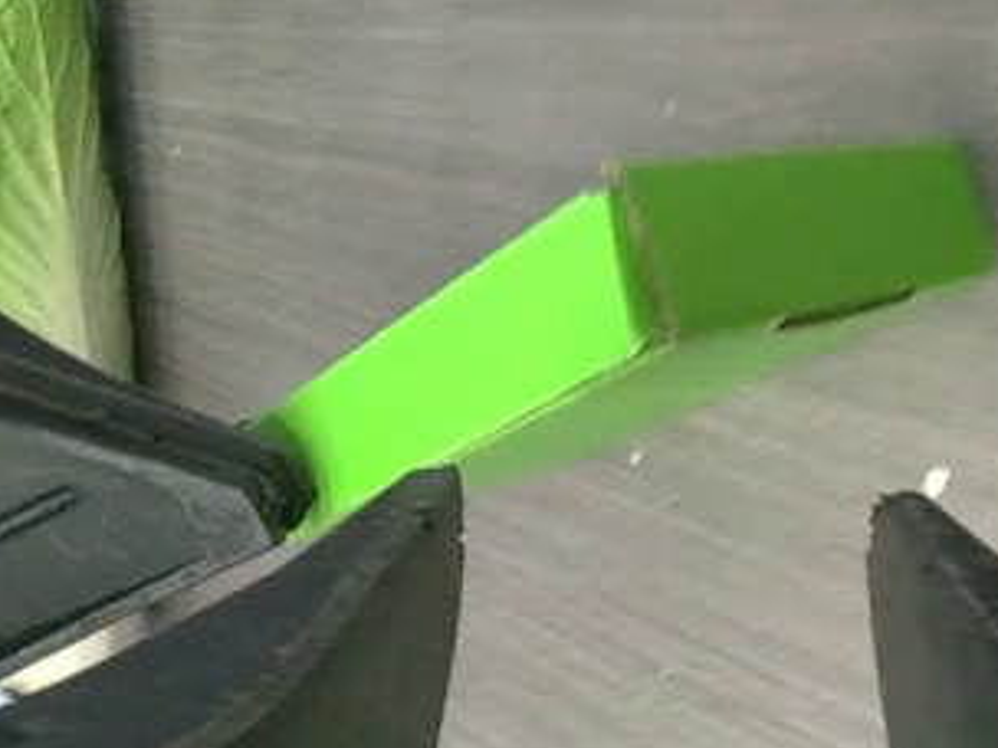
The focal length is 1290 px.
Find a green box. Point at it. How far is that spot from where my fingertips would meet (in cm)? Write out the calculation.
Where the fingertips would meet: at (660, 508), depth ≈ 14.9 cm
Green box: at (691, 273), depth ≈ 16.7 cm
Forward = object depth - fingertip depth = 16.7 - 14.9 = 1.8 cm
Right of the fingertips ≈ 0.4 cm
Down from the fingertips ≈ -2.8 cm
Distance = √(forward² + right² + down²) = √(1.8² + 0.4² + (-2.8)²) = 3.4 cm
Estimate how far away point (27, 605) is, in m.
0.232
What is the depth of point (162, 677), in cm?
8.7
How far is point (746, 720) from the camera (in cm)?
27.8
